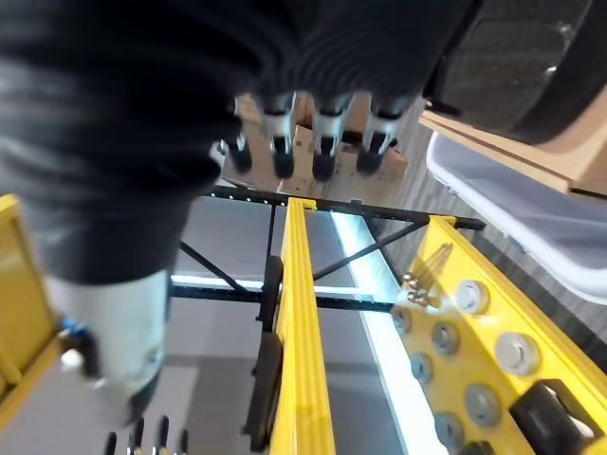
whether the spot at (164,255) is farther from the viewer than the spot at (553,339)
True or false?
False.
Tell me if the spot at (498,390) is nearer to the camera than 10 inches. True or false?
False.
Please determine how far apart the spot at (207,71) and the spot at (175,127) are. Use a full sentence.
Measured in 3D, the distance from the spot at (207,71) to the spot at (175,127) is 0.6 inches.
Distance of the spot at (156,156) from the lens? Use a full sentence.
The estimated depth of the spot at (156,156) from the camera is 2.9 inches.
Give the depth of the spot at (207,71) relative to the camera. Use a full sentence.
The spot at (207,71) sits 2.6 inches from the camera.
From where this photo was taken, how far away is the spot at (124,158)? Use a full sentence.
The spot at (124,158) is at a depth of 2.8 inches.
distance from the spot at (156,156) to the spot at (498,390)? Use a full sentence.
In the real scene, the spot at (156,156) and the spot at (498,390) are separated by 30.7 inches, point to point.
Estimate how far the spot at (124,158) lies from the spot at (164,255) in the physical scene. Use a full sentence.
distance from the spot at (164,255) to the spot at (124,158) is roughly 1.5 inches
